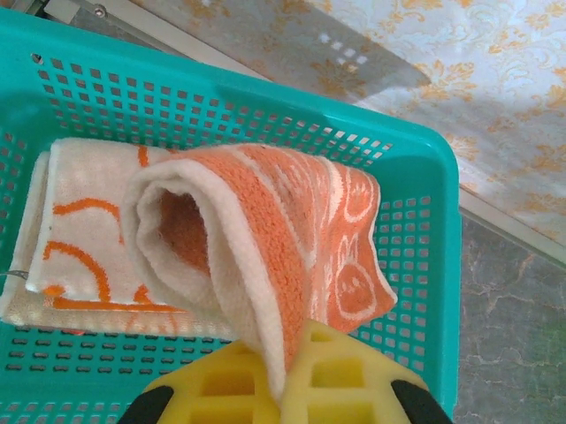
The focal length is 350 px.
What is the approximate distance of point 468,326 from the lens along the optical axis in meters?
0.38

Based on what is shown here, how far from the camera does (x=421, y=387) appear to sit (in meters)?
0.06

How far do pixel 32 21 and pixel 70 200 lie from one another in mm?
111

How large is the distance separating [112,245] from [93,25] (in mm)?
205

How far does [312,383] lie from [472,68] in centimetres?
28.1

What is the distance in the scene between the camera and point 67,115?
0.25 meters

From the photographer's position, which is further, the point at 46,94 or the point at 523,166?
the point at 523,166

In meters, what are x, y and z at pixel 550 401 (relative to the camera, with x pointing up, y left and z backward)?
(-0.220, -0.316, -0.403)

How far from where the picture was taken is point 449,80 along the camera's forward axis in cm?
28.3

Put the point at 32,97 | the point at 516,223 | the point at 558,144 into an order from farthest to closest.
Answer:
the point at 516,223
the point at 558,144
the point at 32,97

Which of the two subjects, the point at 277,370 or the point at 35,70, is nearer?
the point at 277,370

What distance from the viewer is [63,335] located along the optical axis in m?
0.26

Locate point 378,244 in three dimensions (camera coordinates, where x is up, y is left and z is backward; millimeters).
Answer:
(-28, -89, -308)

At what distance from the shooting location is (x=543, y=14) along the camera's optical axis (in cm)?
21.1

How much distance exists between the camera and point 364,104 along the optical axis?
0.35 metres

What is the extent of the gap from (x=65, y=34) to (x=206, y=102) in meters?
0.09

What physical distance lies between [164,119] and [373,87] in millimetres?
190

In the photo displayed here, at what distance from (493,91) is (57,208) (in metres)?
0.34

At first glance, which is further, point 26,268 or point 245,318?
point 26,268

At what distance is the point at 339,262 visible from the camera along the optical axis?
0.802ft

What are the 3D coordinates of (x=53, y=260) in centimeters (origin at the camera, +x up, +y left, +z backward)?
(-3.2, 15.0, -23.0)

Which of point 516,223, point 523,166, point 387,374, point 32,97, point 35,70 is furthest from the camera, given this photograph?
point 516,223

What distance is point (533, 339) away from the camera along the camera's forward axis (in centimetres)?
40.8
